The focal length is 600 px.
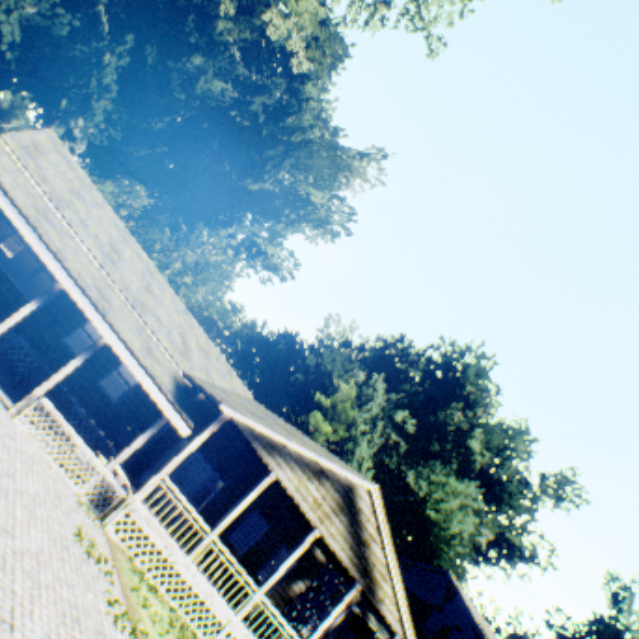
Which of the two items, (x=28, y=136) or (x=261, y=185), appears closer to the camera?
(x=28, y=136)

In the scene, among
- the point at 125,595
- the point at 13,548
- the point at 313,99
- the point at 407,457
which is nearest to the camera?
the point at 13,548

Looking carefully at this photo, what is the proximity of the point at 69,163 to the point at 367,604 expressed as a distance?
20.6m

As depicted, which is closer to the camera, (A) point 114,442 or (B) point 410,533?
(A) point 114,442

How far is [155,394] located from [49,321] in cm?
591

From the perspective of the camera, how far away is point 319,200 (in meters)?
47.4

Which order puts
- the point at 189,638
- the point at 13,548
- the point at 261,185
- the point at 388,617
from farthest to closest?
the point at 261,185 > the point at 388,617 > the point at 189,638 > the point at 13,548

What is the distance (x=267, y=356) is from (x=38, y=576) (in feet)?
163

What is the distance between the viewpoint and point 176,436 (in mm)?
21780

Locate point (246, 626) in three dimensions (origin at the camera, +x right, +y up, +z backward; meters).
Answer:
(-2.51, -9.63, -21.22)

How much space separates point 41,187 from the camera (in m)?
18.3

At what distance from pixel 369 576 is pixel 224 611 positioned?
4973mm

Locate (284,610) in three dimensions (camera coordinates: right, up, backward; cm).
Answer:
(-160, -1110, -2593)

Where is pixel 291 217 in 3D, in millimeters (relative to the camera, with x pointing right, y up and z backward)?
(-2596, 9173, -51064)

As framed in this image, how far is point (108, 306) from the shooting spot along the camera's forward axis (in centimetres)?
1754

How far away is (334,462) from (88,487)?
7304 millimetres

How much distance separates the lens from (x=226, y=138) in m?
50.6

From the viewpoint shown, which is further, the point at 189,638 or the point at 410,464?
the point at 410,464

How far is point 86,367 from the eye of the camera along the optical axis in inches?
830

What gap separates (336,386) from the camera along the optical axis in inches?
2107

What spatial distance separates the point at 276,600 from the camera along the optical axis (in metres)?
25.9

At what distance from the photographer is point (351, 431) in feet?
173

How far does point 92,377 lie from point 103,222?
6.07 meters
